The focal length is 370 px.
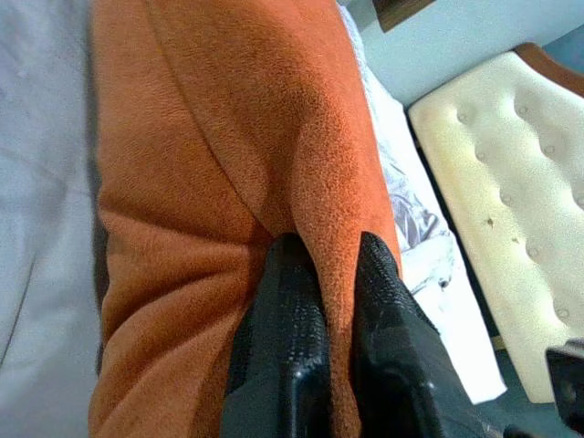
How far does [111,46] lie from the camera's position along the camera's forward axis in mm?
128

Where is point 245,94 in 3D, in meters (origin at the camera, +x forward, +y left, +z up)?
(0.099, 0.014, 0.034)

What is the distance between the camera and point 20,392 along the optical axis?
0.14m

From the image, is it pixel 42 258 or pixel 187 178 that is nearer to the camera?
pixel 187 178

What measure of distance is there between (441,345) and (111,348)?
0.301 feet

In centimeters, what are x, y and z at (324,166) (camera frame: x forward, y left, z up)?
(7.8, -0.6, 1.2)

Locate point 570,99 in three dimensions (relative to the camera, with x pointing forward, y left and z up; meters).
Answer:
(1.038, -0.776, 0.347)

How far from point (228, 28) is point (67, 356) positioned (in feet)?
0.48

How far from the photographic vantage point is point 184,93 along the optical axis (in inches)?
4.29

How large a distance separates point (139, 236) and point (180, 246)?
1.7 cm

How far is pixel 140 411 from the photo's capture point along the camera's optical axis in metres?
0.09

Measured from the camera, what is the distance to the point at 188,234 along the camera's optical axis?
4.24 inches

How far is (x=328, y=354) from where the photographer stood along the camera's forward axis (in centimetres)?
6.1

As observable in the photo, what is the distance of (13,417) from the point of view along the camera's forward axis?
14.0cm

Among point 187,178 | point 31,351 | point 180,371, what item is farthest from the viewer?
point 31,351

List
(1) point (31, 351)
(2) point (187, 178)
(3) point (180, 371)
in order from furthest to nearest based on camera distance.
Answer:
(1) point (31, 351)
(2) point (187, 178)
(3) point (180, 371)

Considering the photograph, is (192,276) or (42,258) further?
(42,258)

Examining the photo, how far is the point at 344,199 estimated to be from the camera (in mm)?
74

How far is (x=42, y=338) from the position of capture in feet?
0.50

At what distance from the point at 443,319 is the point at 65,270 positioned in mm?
685

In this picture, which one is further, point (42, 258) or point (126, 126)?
point (42, 258)

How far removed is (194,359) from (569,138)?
1230mm

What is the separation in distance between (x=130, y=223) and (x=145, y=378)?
0.05 meters
